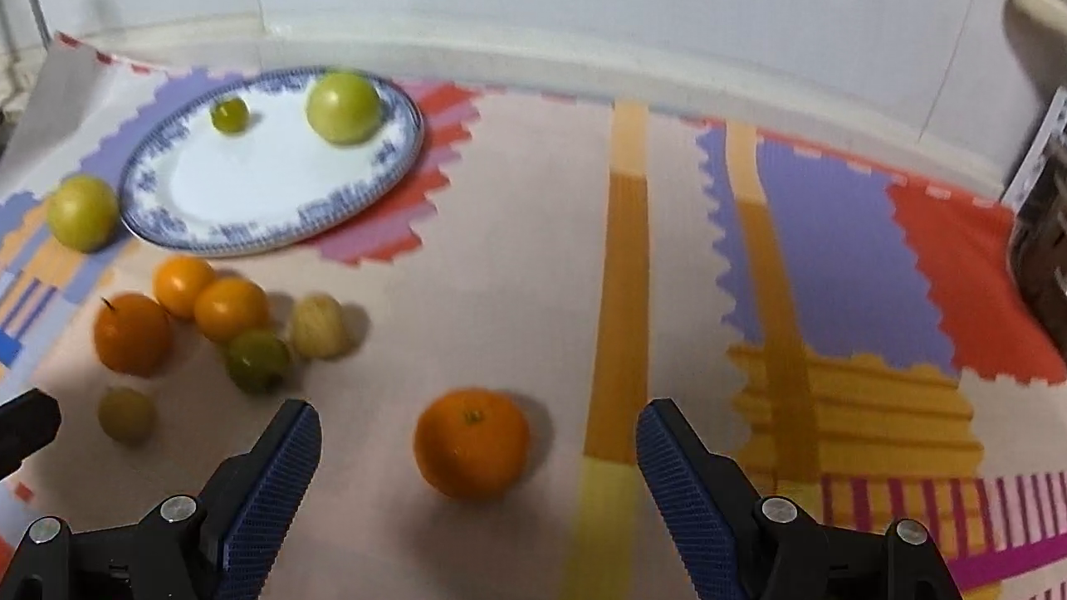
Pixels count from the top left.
Q: The orange fruit @ (472,440): how wide?
A: 4.0 cm.
Q: Tell me: the large orange @ (232,305) or the orange fruit @ (472,440), which is nearer the camera?
A: The orange fruit.
Q: Work out how far the little green fruit @ (80,212) is from the camera's viewpoint.
A: 23.8 cm.
